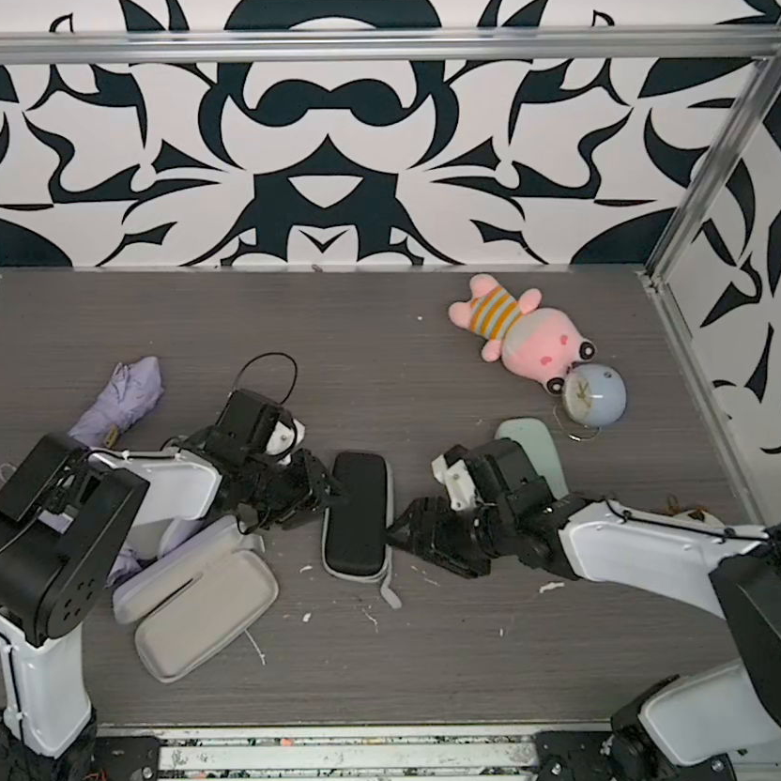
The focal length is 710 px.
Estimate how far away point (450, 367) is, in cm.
110.5
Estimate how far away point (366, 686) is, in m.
0.816
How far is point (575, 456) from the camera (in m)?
1.012
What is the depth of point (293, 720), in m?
0.789
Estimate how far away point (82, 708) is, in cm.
64.6
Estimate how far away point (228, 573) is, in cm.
88.2
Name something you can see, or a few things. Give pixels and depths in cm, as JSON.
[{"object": "lavender open umbrella case", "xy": [222, 602], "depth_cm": 85.8}, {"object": "pink plush pig toy", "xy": [543, 345], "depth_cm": 104.8}, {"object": "blue round alarm clock", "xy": [595, 395], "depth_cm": 97.4}]
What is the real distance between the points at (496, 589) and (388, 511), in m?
0.161
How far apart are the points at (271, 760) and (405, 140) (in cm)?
84.4
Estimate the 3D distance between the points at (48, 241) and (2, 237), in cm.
7.5
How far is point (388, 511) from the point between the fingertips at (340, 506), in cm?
6.2
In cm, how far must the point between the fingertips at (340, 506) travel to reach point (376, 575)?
10.3
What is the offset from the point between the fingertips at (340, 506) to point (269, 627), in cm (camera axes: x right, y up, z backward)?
-8.9, -12.6, 7.9
